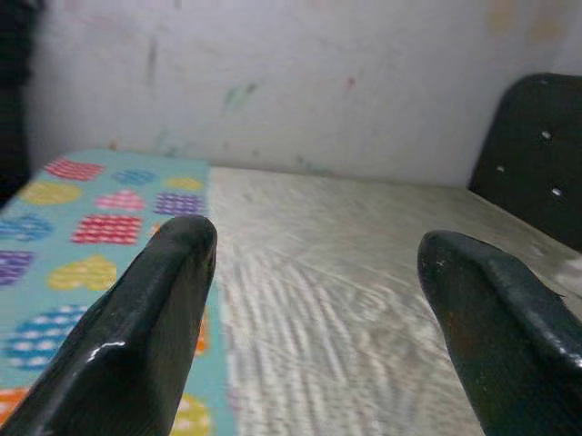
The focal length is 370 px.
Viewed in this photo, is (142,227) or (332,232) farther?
(332,232)

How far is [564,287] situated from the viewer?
982 mm

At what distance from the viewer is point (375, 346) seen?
642 millimetres

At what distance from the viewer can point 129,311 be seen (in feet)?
0.203

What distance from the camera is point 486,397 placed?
7.2 cm

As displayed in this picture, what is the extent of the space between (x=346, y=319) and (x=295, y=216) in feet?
1.441

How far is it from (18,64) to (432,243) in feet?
3.955

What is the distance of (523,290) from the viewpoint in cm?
6.7

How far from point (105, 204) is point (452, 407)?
0.861 metres

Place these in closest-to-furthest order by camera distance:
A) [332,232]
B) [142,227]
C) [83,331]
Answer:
[83,331], [142,227], [332,232]

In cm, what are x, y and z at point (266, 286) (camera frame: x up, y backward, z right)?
(-13.8, -74.7, -5.6)

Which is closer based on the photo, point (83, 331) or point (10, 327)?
point (83, 331)

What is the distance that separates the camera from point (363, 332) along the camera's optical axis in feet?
2.194

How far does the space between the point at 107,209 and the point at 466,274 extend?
960 mm

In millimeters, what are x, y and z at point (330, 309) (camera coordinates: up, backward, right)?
(-176, -716, 69)

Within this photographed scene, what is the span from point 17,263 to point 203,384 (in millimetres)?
437

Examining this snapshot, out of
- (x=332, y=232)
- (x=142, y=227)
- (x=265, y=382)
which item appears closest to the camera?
(x=265, y=382)

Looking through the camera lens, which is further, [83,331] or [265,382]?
[265,382]

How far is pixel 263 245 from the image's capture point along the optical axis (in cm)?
89.2

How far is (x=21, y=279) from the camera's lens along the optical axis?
0.637 metres

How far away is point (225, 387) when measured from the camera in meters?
0.513

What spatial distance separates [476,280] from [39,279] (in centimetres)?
75.5

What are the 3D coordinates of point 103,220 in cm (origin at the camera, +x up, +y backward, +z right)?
(-0.4, -85.5, -44.5)
